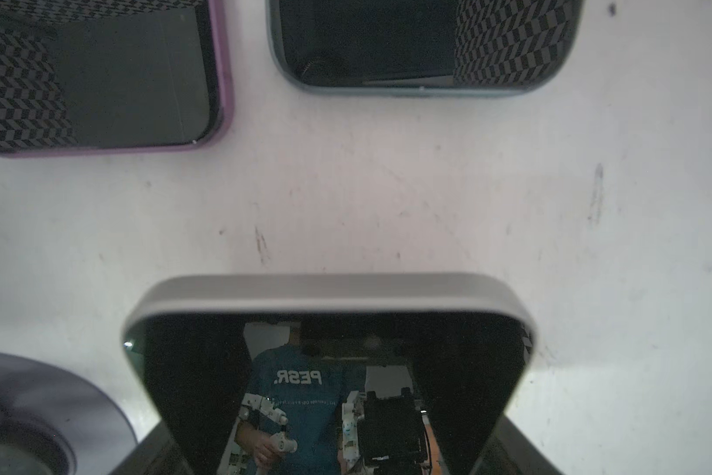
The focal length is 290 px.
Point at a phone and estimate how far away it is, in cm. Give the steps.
Location: (402, 22)
Edges: (269, 23), (576, 23)
Size in pixels = 576 - 269 = 307 px
Actual size ≈ 7.1 cm
Distance from the camera = focal length * actual size / size in pixels = 290 * 7.1 / 307 = 6.7 cm
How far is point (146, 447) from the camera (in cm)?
6.4
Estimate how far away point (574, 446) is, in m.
0.109
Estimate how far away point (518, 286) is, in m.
0.091
